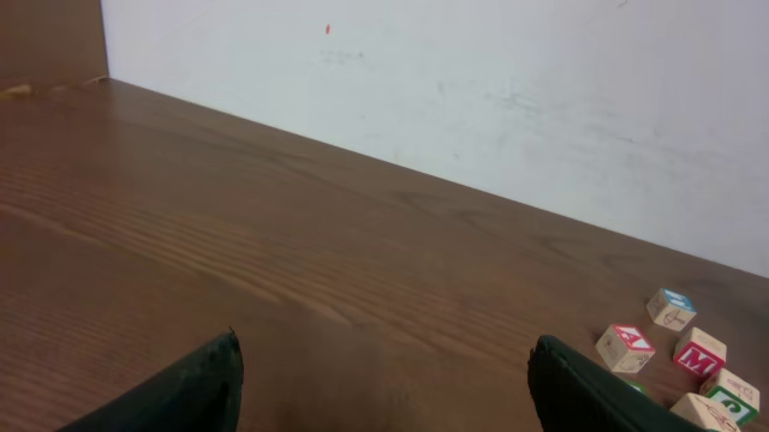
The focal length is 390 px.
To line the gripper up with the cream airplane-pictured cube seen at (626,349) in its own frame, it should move 20.7cm to the right and 17.7cm down.
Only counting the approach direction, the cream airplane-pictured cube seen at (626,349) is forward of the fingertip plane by 17.8cm.
